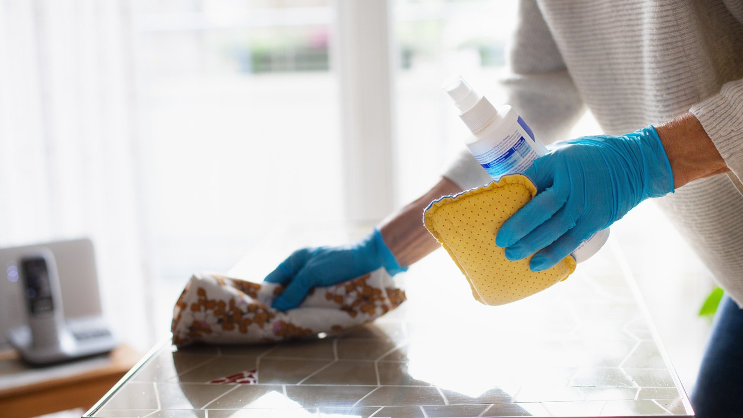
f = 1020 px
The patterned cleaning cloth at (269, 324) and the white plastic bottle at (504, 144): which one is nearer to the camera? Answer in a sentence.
Of the patterned cleaning cloth at (269, 324) and the white plastic bottle at (504, 144), nearest the camera position is the white plastic bottle.
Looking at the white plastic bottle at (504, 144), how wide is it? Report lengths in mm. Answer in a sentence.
For the white plastic bottle at (504, 144), the width is 56 mm.
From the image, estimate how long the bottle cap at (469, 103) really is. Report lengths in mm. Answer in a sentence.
Along its longest axis, the bottle cap at (469, 103) measures 55 mm.
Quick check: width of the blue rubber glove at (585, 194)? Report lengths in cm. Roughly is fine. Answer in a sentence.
A gripper closing on the blue rubber glove at (585, 194) needs an opening of about 9 cm.
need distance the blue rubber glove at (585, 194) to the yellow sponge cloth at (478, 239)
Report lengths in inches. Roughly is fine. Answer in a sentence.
The yellow sponge cloth at (478, 239) lies at a distance from the blue rubber glove at (585, 194) of about 4 in.
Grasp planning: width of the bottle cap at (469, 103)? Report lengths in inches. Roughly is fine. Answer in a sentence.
Edge to edge, the bottle cap at (469, 103) spans 1 in.
